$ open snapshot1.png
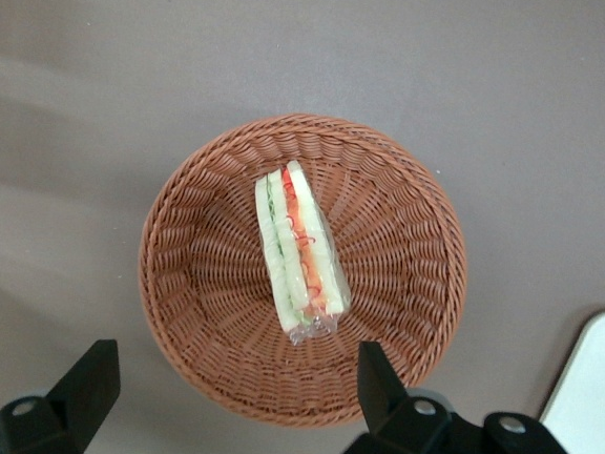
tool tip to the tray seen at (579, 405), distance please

0.446m

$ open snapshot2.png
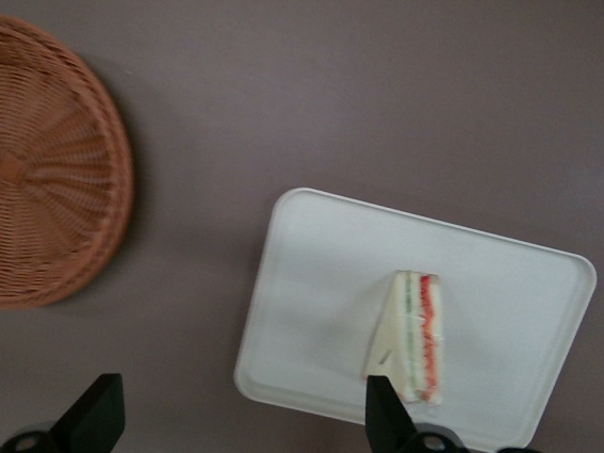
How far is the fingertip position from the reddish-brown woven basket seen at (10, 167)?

0.429m

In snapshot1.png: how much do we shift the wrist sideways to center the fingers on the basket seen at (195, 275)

Left 0.065m

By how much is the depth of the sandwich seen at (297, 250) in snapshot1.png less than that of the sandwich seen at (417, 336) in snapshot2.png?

0.124m

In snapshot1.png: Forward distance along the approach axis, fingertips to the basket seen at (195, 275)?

0.249m

